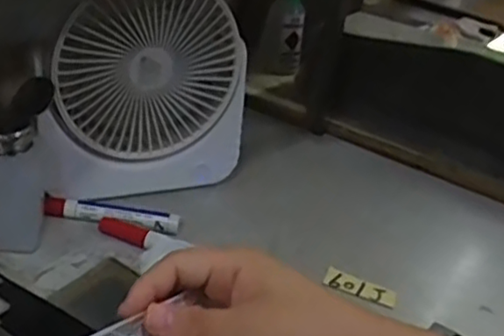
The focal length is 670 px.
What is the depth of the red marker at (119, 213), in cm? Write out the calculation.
Edges: (44, 204), (179, 224)
Real size across the line of sight ≈ 11.6 cm
Size in the image = √((179 - 44)² + (224 - 204)²) = 136 px
Distance from the camera = focal length × real size / size in the image = 670 × 11.6 / 136 = 57.1 cm
